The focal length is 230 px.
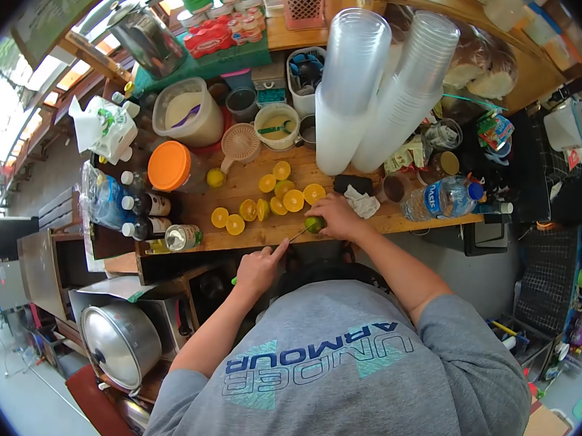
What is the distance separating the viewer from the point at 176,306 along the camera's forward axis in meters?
0.739

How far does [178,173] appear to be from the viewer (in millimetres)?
489

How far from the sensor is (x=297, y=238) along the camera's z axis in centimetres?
65.1

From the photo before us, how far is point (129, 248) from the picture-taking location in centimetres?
57.5

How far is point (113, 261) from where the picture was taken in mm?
804

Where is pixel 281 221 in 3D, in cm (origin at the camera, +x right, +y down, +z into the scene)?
(-2.7, 1.0, 63.2)

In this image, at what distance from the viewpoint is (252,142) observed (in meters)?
0.597

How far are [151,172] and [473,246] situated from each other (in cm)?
128.9

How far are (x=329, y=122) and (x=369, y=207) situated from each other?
0.309 meters

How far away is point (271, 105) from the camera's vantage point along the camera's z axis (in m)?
0.550

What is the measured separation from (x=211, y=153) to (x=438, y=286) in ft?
2.293

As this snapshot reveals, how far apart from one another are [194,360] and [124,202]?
0.388 metres

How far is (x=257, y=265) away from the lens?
0.466 meters

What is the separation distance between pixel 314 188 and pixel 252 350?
0.437m

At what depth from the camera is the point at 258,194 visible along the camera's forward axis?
65.9 cm

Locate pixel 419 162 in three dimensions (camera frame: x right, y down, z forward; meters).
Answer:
(0.321, -0.142, 0.490)

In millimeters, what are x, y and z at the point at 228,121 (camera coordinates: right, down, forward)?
(-196, -300, 641)

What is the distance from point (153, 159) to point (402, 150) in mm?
635
